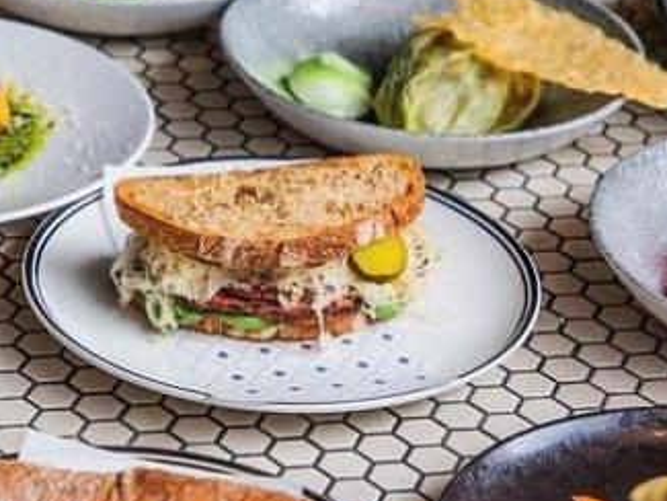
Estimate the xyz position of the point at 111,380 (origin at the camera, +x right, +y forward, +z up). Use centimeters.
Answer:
(-24, 208, -14)

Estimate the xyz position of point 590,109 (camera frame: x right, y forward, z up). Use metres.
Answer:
(0.34, 2.60, 0.19)

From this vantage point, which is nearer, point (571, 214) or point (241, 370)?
point (241, 370)

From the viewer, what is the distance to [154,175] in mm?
2284

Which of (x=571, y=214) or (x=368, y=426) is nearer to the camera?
(x=368, y=426)

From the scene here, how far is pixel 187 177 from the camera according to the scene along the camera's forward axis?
2.21 meters

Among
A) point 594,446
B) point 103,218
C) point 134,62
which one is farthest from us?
point 134,62

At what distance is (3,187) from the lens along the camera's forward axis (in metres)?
2.40

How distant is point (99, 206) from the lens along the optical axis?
7.60 ft

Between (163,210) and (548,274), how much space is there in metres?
0.50

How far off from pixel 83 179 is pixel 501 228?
20.6 inches

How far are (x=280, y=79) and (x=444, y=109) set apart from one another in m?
0.25

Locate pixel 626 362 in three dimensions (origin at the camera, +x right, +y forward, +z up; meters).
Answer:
(0.33, 2.18, -0.12)

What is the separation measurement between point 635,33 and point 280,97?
0.62m

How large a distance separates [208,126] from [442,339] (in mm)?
637

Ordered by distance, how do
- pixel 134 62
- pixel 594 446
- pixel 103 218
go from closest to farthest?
pixel 594 446, pixel 103 218, pixel 134 62

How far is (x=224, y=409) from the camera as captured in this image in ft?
6.69

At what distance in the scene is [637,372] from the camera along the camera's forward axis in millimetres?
2157

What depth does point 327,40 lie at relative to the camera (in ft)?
9.19

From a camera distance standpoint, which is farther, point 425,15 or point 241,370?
point 425,15

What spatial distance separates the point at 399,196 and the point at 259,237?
0.58 feet

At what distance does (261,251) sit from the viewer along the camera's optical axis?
209 centimetres

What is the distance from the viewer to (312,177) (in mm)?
2209
